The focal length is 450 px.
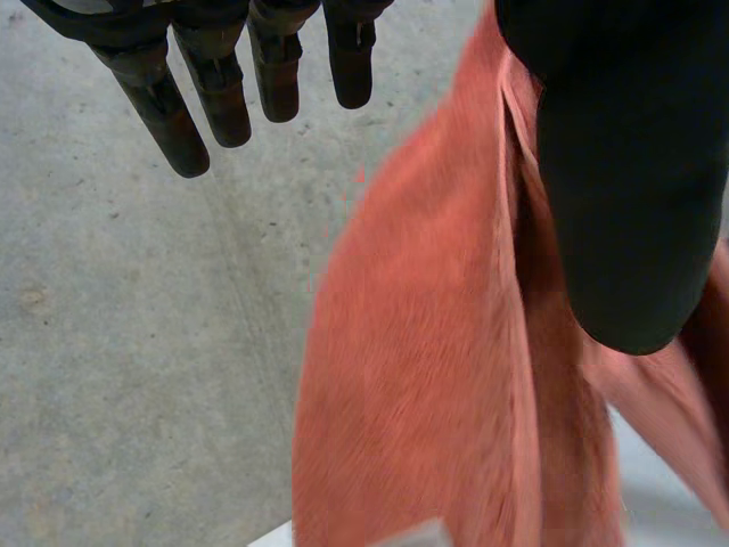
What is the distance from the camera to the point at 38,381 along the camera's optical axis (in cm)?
54.0

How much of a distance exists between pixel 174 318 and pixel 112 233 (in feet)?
0.46

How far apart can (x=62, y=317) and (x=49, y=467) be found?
0.18 meters

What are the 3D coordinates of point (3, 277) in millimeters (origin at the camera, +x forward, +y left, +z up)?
(539, 440, 0)

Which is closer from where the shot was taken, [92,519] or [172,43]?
[92,519]

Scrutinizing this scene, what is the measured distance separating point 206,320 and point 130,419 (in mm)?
159

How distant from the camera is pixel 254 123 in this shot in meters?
0.71

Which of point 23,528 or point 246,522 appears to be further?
point 246,522

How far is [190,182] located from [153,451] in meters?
0.38

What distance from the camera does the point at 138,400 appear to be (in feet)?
1.92

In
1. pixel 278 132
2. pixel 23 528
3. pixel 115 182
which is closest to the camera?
pixel 23 528

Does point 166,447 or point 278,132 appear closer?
point 166,447

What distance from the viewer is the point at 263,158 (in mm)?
712

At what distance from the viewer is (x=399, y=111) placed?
0.85 m

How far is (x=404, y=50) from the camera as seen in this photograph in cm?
87.6

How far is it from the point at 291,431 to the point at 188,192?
0.39 metres

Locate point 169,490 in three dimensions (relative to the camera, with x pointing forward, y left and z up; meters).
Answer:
(0.586, 0.259, -0.282)

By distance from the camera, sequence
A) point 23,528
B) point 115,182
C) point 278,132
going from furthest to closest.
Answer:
point 278,132
point 115,182
point 23,528

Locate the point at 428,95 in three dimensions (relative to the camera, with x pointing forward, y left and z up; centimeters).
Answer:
(88.8, -12.6, 36.3)

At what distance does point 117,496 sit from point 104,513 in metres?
0.02

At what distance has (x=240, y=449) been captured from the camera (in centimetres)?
63.3

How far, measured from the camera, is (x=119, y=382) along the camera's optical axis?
1.896ft

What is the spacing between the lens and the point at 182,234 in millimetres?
640
